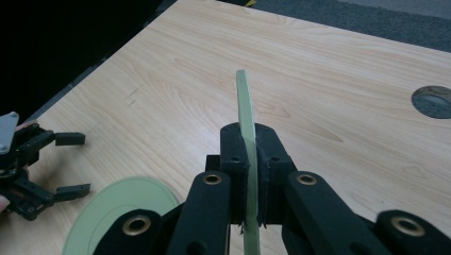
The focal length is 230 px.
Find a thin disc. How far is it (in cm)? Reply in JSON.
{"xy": [135, 193], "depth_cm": 29.9}
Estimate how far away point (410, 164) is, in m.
0.244
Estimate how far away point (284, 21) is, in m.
0.419
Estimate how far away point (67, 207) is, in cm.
32.8
